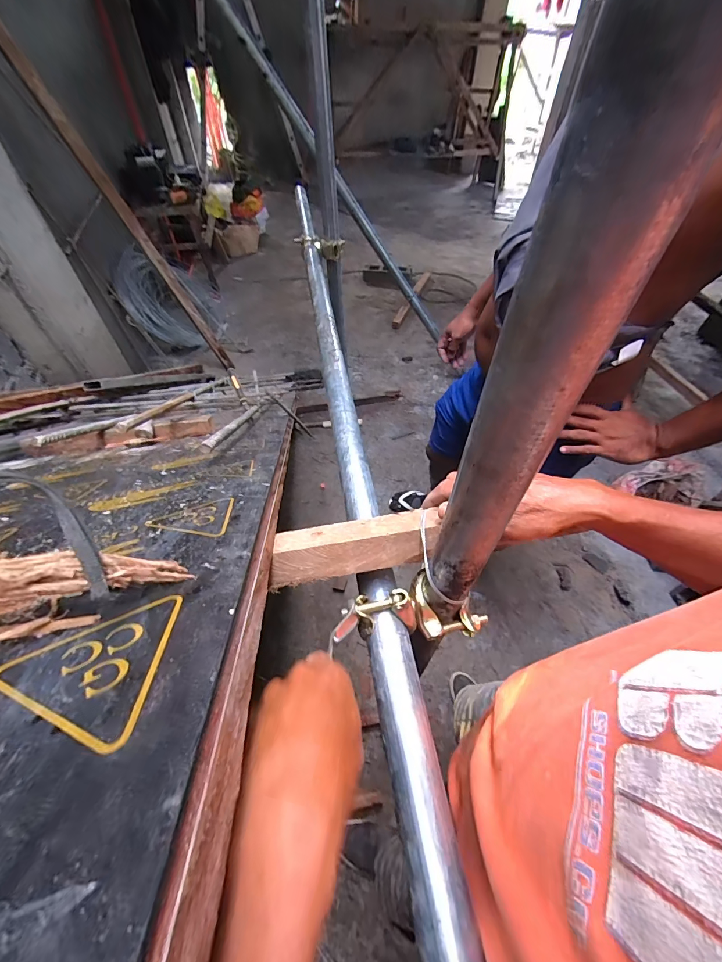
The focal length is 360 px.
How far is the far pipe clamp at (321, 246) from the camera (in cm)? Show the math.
Opposite edges: (294, 243), (343, 249)
Real size: about 14.8 cm
Size in pixels = sqrt((343 - 294)^2 + (249 - 243)^2) = 49 px
Distance = focal length * real size / size in pixels = 360 * 14.8 / 49 = 108.7 cm
